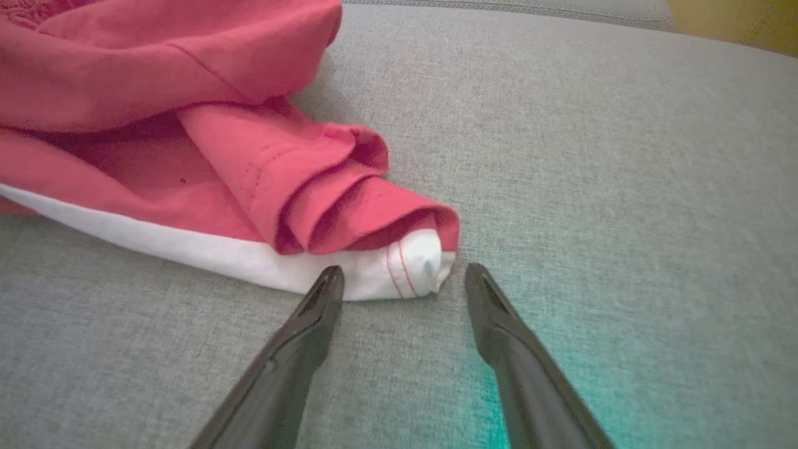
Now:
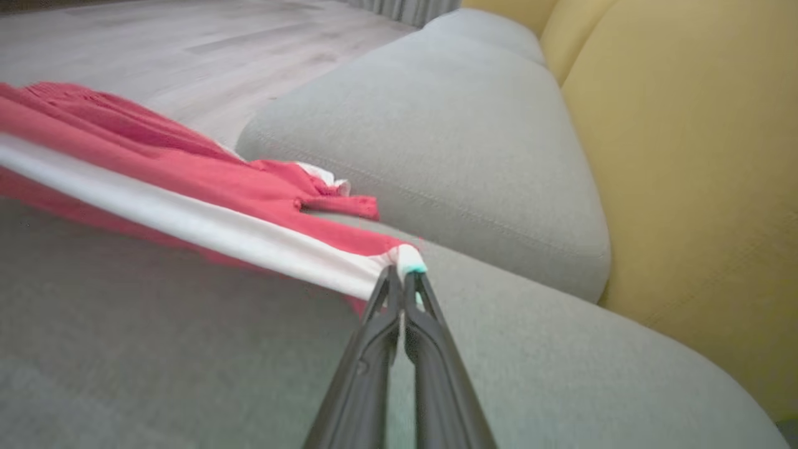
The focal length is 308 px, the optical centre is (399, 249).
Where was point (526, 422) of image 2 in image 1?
[649, 58]
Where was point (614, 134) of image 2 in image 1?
out of view
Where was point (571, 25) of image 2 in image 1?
out of view
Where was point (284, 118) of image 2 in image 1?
out of view
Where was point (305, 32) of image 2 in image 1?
out of view
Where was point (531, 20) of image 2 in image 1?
out of view
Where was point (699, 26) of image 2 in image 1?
out of view
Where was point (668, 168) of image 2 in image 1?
out of view
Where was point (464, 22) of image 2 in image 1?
out of view
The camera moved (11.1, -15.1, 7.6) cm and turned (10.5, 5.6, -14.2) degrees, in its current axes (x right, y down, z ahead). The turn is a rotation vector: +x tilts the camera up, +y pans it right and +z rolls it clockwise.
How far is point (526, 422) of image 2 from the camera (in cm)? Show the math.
In image 1: (649, 58)
Lens distortion: too large to triangulate
Depth ≈ 17.6 cm
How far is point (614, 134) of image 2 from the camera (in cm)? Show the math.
In image 1: out of view, so can't triangulate
Depth ≈ 59.4 cm
